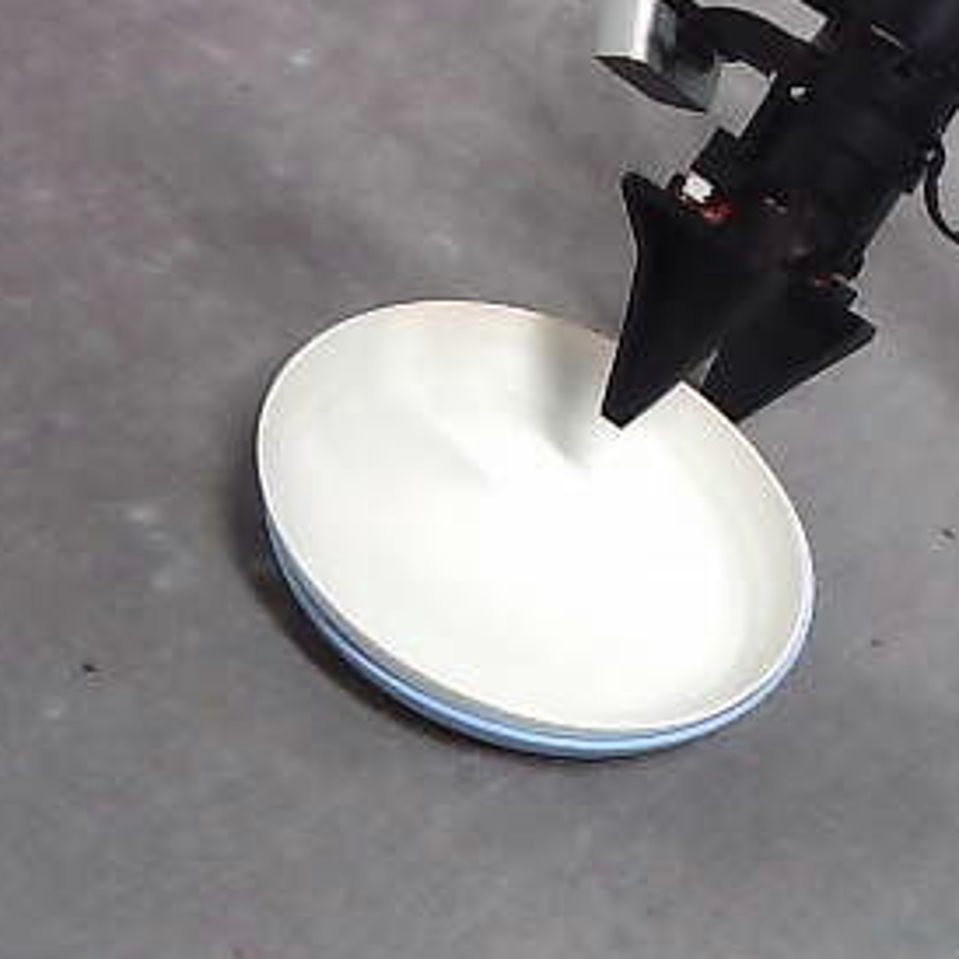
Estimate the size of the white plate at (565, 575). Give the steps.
Real span ≈ 20.3 cm
Edge pixels: (266, 401), (796, 648)
Span in pixels = √((796 − 266)² + (648 − 401)²) = 585 px
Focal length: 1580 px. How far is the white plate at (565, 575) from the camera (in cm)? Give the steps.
Distance = focal length × real span / span in pixels = 1580 × 20.3 / 585 = 54.8 cm
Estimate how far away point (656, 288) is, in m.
0.56
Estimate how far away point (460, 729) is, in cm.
51.6
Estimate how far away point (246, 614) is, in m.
0.53
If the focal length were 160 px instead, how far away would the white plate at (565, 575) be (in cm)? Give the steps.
Distance = focal length × real span / span in pixels = 160 × 20.3 / 585 = 5.6 cm
